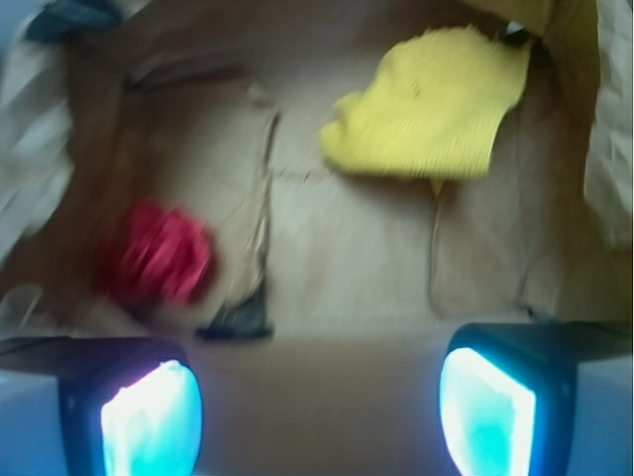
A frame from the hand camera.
Please tell me the depth of the point at (565, 204) as seen from the camera. In mm, please. Just the number. 172
Please tell me the depth of the point at (595, 149) as seen from the camera. In mm, please. Just the number. 102
Please tell me the depth of the point at (147, 300) as seen from the camera. In mm, please. Just the number. 209
